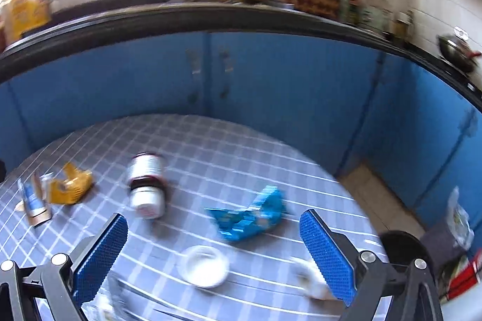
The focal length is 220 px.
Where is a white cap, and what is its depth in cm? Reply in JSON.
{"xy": [147, 201], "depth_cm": 20.0}
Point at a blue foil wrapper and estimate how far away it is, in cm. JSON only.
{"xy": [237, 224], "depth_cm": 19.8}
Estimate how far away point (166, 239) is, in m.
0.20
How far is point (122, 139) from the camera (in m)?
0.33
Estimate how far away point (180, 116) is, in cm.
37.8
